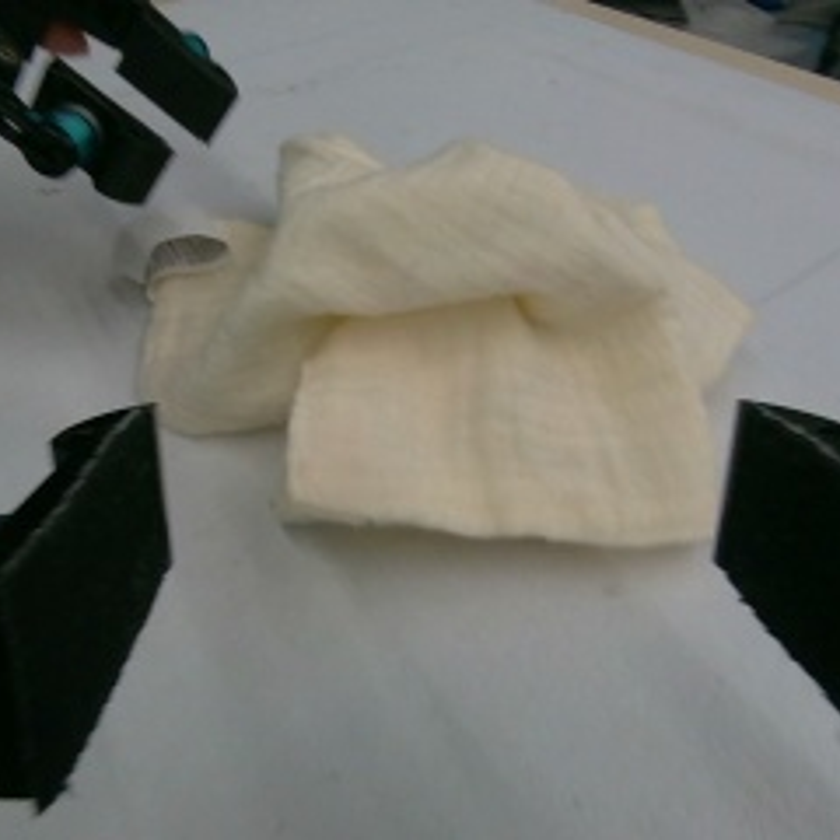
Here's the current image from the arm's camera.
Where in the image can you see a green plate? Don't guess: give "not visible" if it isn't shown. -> not visible
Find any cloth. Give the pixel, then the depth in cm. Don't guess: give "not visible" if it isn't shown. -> (481,351), 20.2 centimetres
